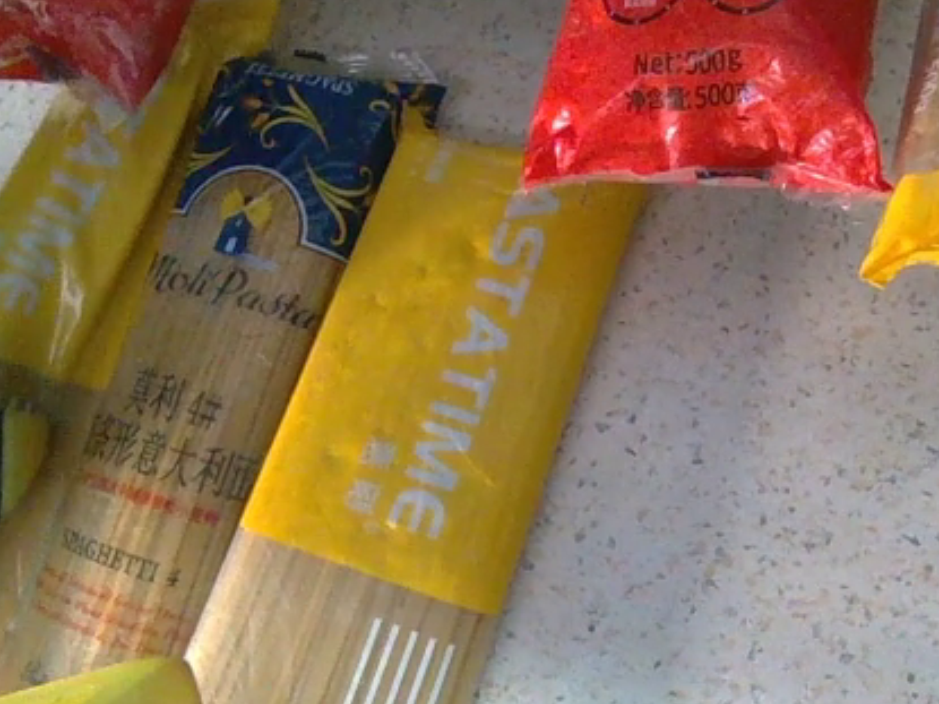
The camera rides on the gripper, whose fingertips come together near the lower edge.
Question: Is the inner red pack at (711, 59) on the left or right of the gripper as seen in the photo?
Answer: Right

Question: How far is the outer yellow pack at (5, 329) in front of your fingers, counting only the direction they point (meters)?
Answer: 0.200 m

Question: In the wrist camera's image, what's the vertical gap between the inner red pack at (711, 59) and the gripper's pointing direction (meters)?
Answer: Up: 0.048 m

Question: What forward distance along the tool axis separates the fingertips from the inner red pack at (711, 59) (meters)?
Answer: 0.138 m

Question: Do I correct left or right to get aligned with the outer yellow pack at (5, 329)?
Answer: Left

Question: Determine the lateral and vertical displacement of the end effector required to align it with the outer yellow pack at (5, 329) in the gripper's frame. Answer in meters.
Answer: Left: 0.201 m, down: 0.044 m

